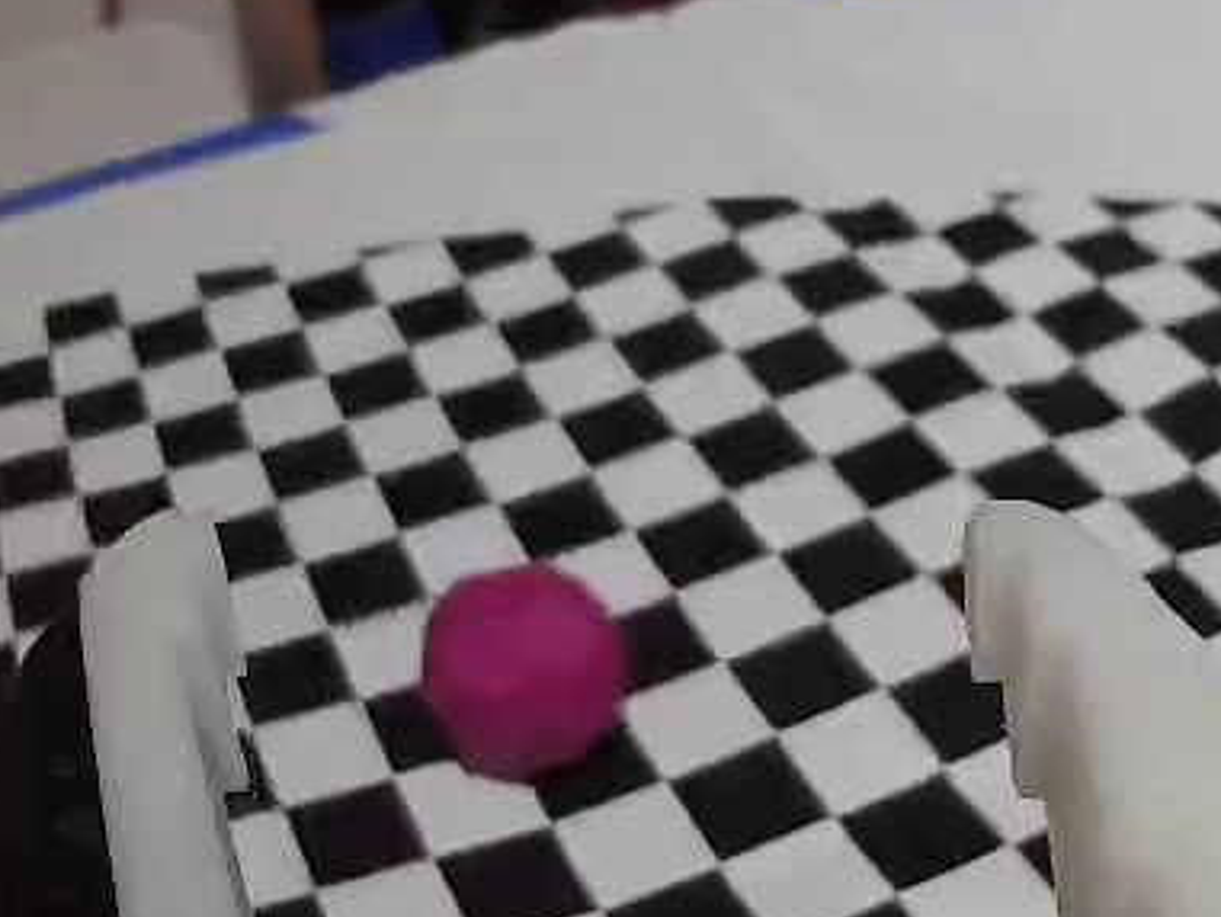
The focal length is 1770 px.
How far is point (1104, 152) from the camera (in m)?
0.44
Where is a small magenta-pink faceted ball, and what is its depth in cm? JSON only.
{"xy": [520, 642], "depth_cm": 26.0}
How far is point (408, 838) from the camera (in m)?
0.26
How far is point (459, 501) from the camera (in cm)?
33.4
